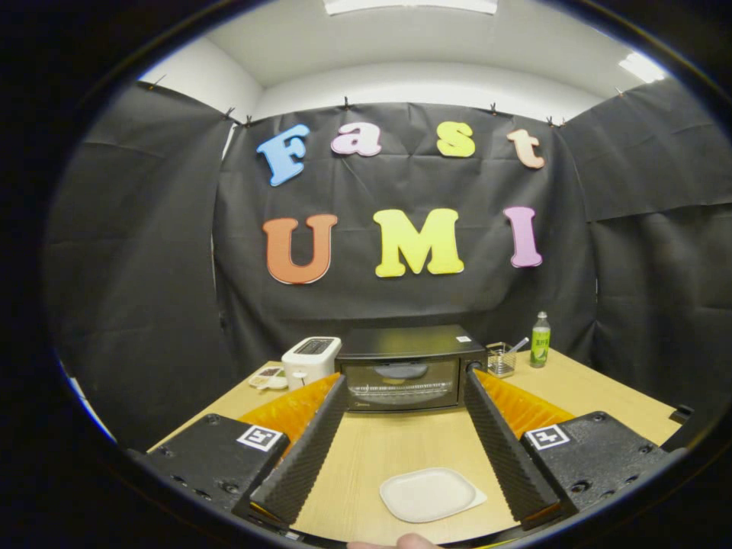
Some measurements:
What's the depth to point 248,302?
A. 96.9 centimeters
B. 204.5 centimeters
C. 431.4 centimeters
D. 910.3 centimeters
A
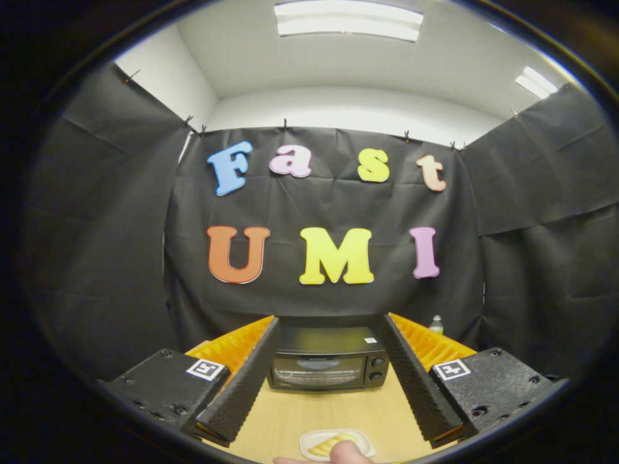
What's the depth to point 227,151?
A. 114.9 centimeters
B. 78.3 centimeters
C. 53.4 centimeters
A
